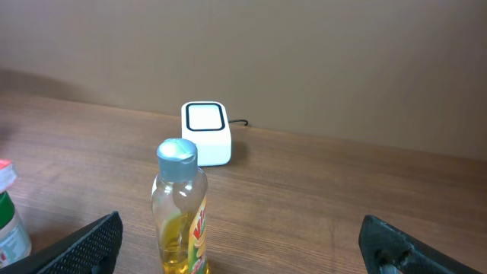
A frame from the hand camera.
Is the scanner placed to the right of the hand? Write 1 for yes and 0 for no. 0
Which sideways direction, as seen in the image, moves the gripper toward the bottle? left
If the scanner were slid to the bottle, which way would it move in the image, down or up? down
